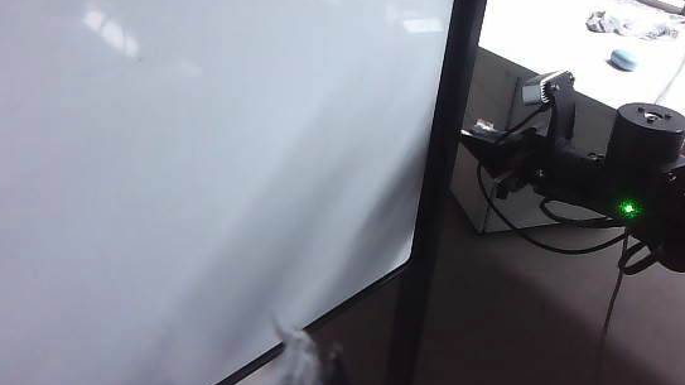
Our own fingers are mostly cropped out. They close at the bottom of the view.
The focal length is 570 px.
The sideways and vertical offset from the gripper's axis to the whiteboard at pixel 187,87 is 12.3 cm left and 8.1 cm down.
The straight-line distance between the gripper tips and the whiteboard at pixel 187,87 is 33.2 cm.
